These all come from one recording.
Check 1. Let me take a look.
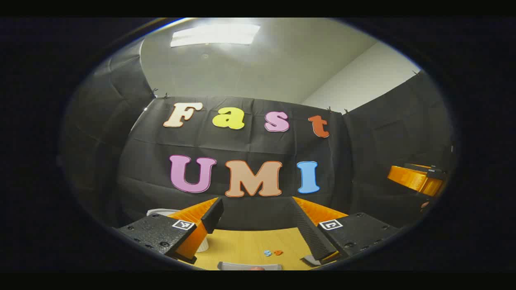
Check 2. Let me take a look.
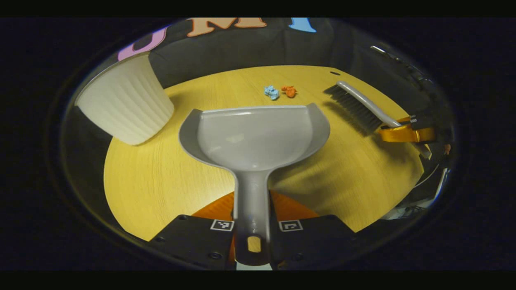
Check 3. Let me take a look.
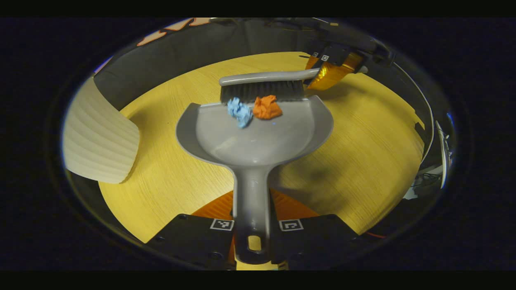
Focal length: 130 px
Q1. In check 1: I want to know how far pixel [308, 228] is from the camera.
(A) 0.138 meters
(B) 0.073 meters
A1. (B) 0.073 meters

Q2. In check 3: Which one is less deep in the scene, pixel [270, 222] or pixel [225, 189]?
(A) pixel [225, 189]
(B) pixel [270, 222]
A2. (B) pixel [270, 222]

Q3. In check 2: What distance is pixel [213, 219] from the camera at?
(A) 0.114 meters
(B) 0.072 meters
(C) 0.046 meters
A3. (B) 0.072 meters

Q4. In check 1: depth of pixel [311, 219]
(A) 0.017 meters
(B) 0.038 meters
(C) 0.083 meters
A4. (C) 0.083 meters

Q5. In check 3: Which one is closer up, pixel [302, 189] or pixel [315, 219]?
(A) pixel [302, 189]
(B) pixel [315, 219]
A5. (B) pixel [315, 219]

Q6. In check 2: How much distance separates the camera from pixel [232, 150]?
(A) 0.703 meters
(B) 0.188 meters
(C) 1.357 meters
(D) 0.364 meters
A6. (B) 0.188 meters

